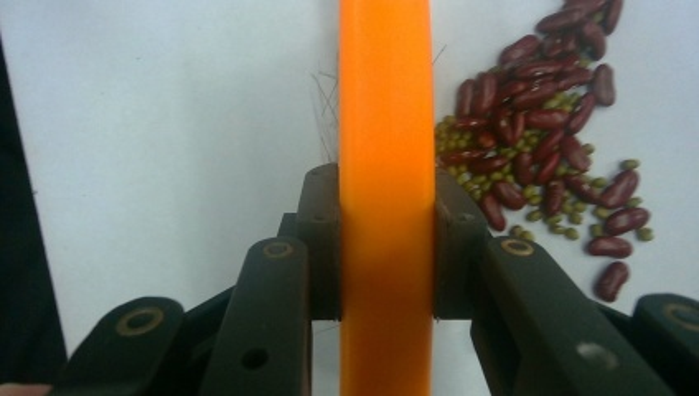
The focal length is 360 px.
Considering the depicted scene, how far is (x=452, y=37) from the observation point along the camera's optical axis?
5.77 inches

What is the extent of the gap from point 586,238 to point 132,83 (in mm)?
205

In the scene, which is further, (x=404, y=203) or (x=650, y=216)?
(x=650, y=216)

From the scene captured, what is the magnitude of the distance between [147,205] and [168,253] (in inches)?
0.95

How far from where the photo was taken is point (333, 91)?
15.2 centimetres

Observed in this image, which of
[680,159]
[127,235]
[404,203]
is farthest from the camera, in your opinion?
[127,235]

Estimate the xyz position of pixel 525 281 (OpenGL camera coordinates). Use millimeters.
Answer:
(31, -15, -63)

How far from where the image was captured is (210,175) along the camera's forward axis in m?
0.158

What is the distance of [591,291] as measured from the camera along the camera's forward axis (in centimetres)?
13.6

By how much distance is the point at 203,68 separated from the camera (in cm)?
16.1

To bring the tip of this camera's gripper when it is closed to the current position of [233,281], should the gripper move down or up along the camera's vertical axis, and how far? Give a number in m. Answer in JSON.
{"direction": "down", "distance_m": 0.030}

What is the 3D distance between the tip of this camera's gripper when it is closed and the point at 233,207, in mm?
74

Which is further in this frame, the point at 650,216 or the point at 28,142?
the point at 28,142

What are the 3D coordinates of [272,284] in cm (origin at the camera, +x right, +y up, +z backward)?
(-1.3, -1.5, -6.3)

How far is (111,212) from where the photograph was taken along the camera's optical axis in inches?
6.45

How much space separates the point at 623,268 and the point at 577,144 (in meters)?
0.049

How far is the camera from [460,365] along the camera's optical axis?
14.1 cm

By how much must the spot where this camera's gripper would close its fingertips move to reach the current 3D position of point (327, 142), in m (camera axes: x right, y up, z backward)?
(-0.018, 0.030, -0.040)

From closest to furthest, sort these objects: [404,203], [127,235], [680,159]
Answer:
[404,203] < [680,159] < [127,235]

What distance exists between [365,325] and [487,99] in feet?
0.337

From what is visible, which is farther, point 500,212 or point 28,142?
point 28,142

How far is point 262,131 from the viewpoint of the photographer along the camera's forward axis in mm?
156

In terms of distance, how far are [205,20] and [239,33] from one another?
0.018 meters

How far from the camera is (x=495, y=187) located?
141mm

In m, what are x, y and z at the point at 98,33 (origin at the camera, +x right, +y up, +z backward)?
(-0.119, 0.078, -0.169)

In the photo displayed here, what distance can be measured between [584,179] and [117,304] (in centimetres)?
20.4

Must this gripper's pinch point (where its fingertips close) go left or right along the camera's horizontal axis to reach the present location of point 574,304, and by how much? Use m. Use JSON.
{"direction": "right", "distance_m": 0.027}
